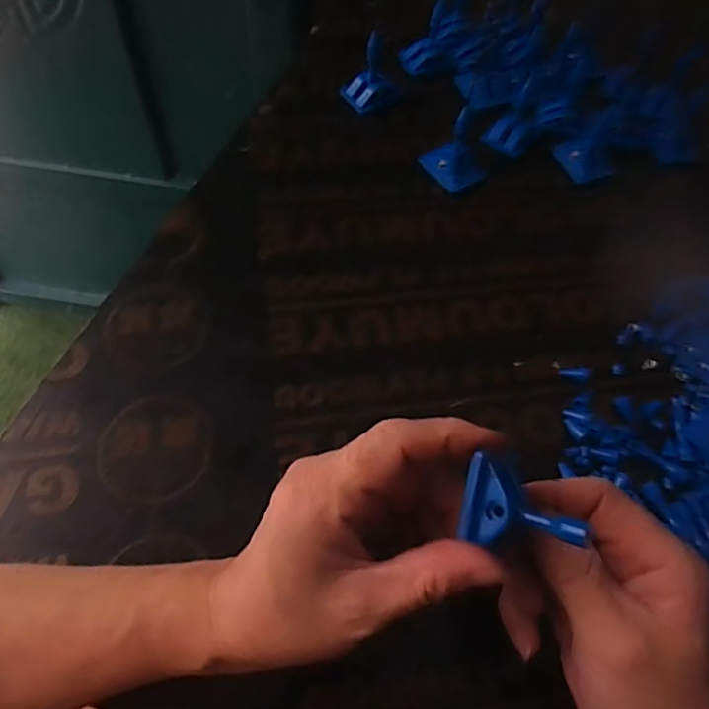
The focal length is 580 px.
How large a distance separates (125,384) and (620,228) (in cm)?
37.2

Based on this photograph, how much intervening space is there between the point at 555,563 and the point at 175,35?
726 millimetres

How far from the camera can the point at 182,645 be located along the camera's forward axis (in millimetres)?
232

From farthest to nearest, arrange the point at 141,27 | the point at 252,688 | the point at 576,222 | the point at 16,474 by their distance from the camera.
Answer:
the point at 141,27 > the point at 576,222 > the point at 16,474 > the point at 252,688

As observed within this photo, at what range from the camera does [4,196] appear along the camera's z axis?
42.86 inches

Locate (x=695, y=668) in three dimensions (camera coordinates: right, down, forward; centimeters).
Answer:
(12.9, 11.8, 21.7)

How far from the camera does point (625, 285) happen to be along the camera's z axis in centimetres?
40.9

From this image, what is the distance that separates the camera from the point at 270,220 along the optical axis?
1.382ft

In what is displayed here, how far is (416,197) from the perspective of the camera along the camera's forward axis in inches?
17.45

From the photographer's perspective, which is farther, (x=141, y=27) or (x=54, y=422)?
(x=141, y=27)

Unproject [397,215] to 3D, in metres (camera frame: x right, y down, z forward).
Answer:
(0.032, -0.104, 0.433)

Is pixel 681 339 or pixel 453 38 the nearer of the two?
pixel 681 339

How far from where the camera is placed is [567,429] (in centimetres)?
35.7

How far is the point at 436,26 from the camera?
1.652 feet

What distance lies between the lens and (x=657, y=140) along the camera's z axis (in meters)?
0.496

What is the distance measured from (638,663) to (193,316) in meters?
0.303

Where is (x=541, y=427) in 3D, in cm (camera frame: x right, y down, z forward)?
(11.7, 4.6, 36.2)

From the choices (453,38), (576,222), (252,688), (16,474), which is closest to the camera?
(252,688)

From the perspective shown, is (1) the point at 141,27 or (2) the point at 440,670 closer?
(2) the point at 440,670

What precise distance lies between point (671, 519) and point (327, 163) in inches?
13.57

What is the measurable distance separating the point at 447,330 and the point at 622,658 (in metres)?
0.217

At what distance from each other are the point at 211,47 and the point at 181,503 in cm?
60.4

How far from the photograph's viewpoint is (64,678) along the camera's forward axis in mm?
231
